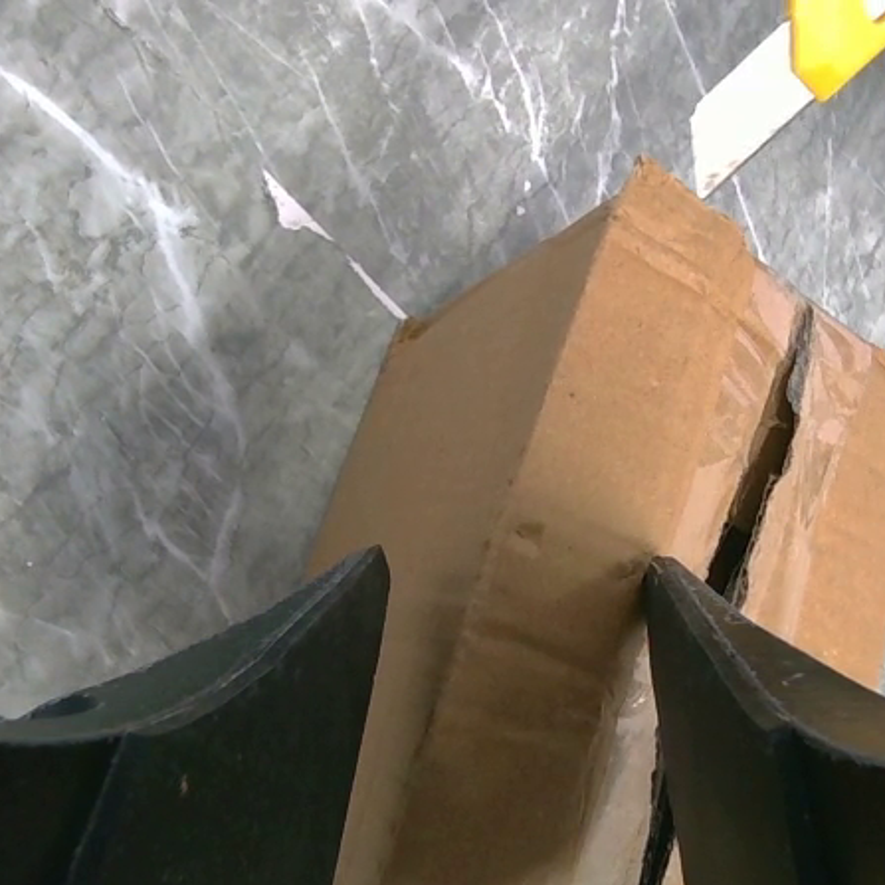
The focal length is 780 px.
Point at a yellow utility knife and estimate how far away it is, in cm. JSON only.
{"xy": [830, 38], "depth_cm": 15.8}
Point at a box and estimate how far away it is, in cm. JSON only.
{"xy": [583, 416], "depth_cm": 14.2}
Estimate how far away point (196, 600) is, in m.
0.236
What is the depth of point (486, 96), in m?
0.299
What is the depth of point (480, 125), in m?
0.297
